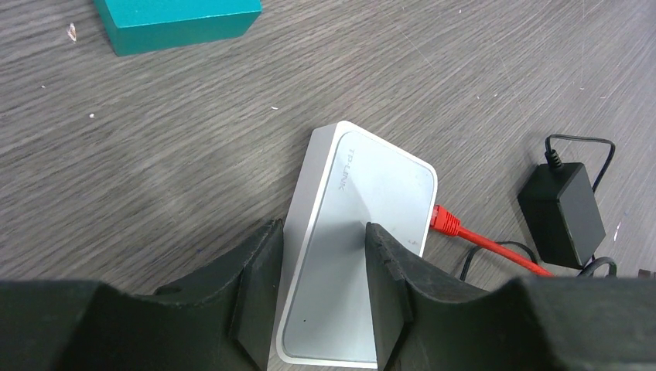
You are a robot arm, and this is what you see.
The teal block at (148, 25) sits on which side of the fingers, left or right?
left
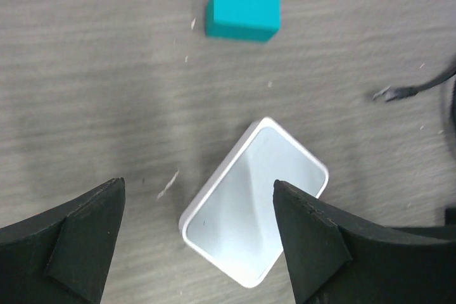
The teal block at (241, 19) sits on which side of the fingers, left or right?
right
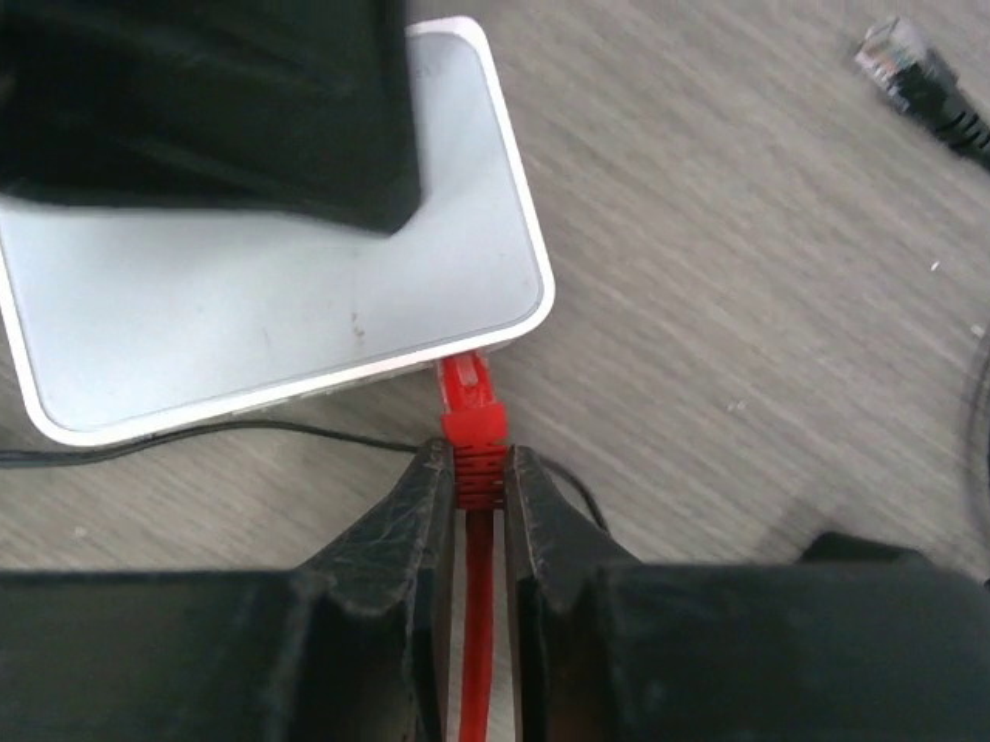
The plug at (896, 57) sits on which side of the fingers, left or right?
right
